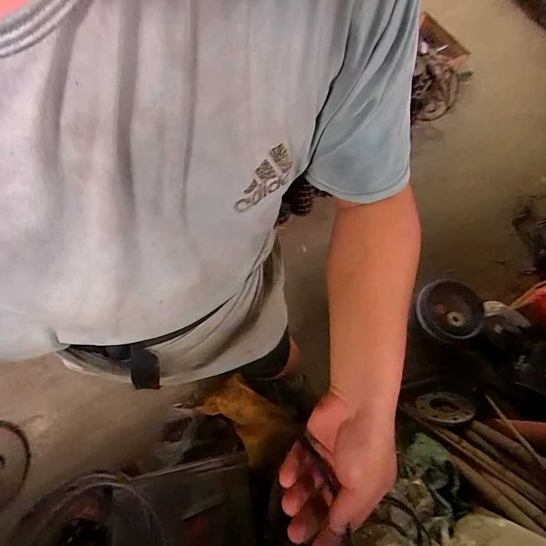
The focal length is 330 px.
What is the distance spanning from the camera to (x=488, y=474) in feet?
3.619

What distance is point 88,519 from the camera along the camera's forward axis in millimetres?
1248

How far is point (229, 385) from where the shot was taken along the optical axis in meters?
1.367

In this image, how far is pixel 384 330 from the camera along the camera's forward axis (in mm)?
350

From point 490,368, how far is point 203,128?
5.199 ft

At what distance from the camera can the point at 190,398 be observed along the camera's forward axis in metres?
1.364

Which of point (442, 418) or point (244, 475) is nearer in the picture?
point (244, 475)

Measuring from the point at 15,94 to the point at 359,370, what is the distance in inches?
13.08

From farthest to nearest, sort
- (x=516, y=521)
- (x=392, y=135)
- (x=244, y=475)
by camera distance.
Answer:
1. (x=244, y=475)
2. (x=516, y=521)
3. (x=392, y=135)

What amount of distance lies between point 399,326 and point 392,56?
0.245m

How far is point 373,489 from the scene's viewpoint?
0.999 feet

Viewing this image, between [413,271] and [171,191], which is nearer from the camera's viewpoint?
[171,191]

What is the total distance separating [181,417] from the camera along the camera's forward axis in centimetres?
133.2

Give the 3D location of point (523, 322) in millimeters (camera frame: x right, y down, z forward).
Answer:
(970, 193, 1289)

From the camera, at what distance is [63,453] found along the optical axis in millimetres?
1322

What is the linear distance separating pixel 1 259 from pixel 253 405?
118.1 centimetres

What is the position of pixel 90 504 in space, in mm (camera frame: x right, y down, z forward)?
(-699, 888, 1278)

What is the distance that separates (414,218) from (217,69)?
288 mm

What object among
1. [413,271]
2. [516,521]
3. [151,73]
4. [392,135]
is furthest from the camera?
[516,521]

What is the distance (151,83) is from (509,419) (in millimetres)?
1590

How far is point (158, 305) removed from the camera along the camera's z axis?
0.328m

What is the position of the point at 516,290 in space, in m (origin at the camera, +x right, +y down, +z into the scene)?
(1.172, 0.083, 1.605)

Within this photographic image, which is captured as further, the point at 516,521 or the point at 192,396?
the point at 192,396
